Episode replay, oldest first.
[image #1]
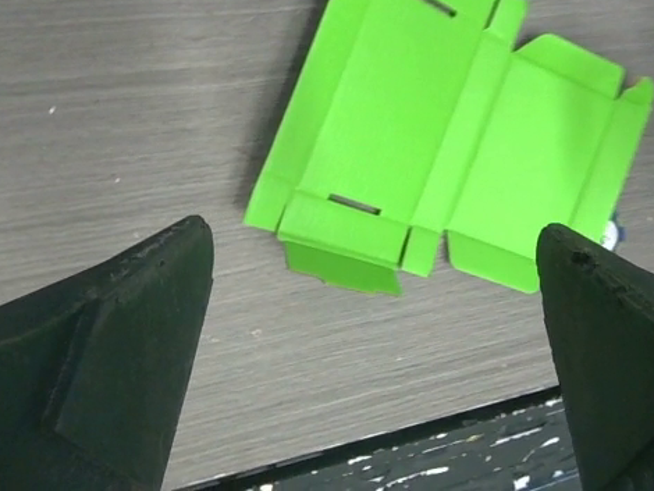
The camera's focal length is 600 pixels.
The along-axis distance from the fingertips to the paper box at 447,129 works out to 16cm.
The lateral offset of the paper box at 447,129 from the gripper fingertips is 4cm to the right.
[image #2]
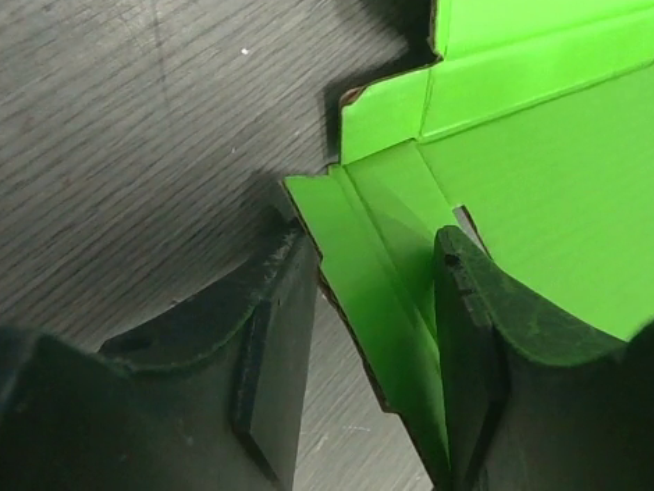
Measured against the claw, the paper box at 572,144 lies right.
